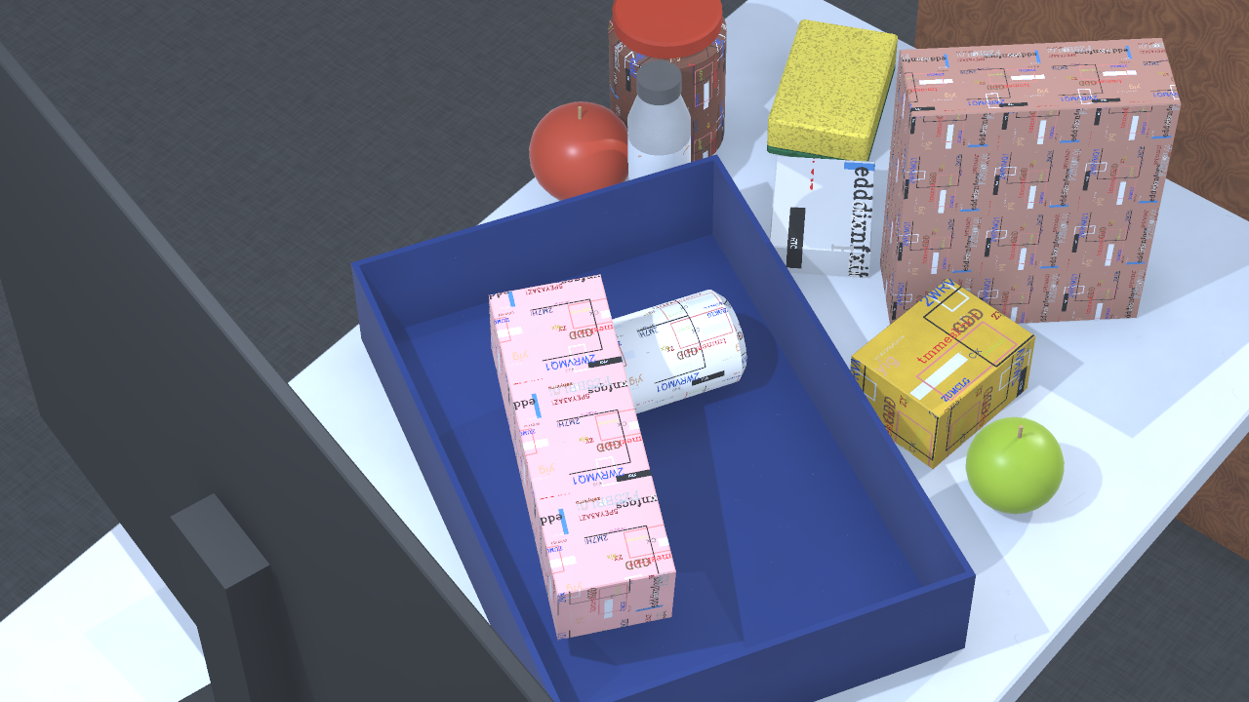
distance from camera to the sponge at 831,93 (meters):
1.81
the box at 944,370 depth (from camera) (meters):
1.61
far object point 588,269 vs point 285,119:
point 285,119
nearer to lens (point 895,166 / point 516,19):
point 895,166
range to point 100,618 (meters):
1.56
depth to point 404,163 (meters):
2.73
